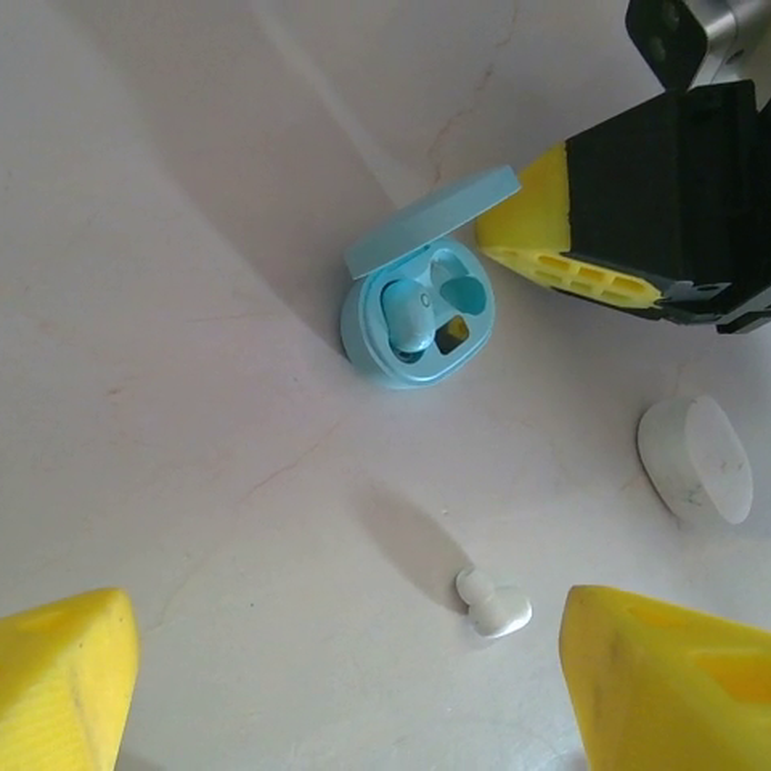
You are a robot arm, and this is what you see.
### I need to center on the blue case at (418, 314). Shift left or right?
Right

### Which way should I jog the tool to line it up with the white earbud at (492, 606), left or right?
Right

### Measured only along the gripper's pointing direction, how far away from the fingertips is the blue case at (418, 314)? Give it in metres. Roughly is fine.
Around 0.10 m

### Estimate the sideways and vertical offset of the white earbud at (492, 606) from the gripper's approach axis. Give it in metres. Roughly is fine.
0.05 m to the right and 0.08 m down

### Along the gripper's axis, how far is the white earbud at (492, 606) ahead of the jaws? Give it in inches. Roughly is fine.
Around 3 in

